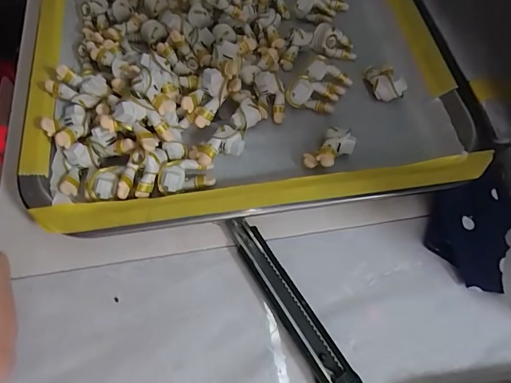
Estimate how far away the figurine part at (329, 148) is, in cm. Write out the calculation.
Endpoints: (349, 129), (310, 169)
Actual size: about 3.2 cm
Size in pixels = sqrt((349 - 310)^2 + (169 - 129)^2) = 56 px
Focal length: about 360 px
Depth = focal length * actual size / size in pixels = 360 * 3.2 / 56 = 20.6 cm
